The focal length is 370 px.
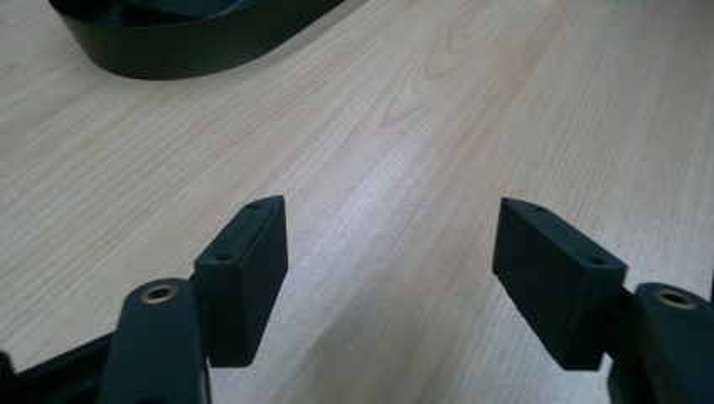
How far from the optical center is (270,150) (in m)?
0.17

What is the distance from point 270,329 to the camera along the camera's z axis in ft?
0.40

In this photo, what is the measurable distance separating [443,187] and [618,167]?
0.262 feet

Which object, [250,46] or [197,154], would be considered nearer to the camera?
[197,154]

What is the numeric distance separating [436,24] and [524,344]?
201 millimetres

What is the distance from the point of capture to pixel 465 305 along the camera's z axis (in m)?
0.13

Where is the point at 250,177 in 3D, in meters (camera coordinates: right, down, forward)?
(-0.048, -0.011, 0.164)

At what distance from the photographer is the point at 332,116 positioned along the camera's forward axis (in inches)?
7.34

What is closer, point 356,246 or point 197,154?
point 356,246

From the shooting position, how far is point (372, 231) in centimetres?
14.5

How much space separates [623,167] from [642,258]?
0.05 metres

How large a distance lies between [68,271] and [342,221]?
0.11m

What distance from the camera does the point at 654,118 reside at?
0.588ft

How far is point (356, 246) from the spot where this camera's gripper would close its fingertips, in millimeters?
31

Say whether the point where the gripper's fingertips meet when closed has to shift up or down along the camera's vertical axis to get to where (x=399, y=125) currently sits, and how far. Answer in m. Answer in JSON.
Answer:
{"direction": "up", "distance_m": 0.046}

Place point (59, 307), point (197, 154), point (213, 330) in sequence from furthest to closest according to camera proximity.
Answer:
point (197, 154)
point (59, 307)
point (213, 330)

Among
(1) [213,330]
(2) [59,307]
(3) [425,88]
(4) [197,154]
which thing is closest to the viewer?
(1) [213,330]

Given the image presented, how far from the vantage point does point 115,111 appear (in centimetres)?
19.4

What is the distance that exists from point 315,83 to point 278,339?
0.14 metres

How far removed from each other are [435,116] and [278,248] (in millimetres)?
121

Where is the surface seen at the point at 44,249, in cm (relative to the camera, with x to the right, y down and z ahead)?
(-12.4, 1.9, 14.4)

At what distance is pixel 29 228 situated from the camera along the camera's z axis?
0.15 metres

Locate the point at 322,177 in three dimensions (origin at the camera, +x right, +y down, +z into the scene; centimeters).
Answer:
(-1.5, -1.1, 16.3)

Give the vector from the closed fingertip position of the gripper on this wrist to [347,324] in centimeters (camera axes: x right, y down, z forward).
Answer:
(-1.3, 3.4, 1.0)

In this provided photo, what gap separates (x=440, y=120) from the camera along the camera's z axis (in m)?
0.18

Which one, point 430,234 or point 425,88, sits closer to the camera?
point 430,234

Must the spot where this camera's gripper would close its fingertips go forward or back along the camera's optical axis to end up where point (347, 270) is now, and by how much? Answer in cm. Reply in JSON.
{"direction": "forward", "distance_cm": 2.2}
